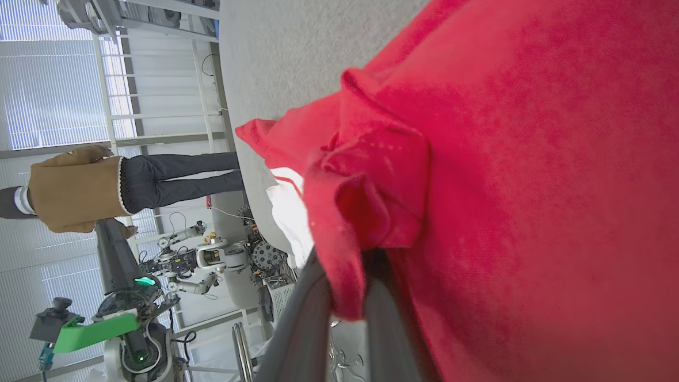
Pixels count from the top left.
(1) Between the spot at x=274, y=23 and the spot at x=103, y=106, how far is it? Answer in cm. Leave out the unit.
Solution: 297.1
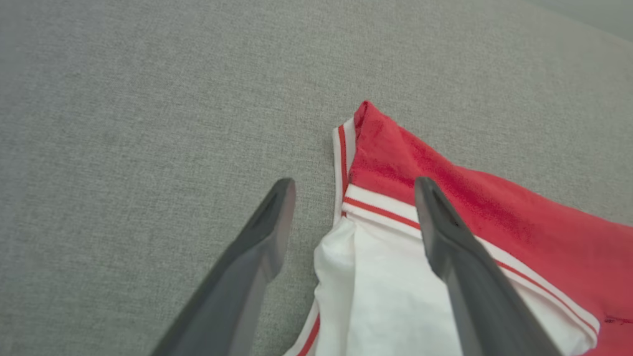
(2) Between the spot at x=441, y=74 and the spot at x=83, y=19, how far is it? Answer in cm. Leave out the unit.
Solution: 27.1
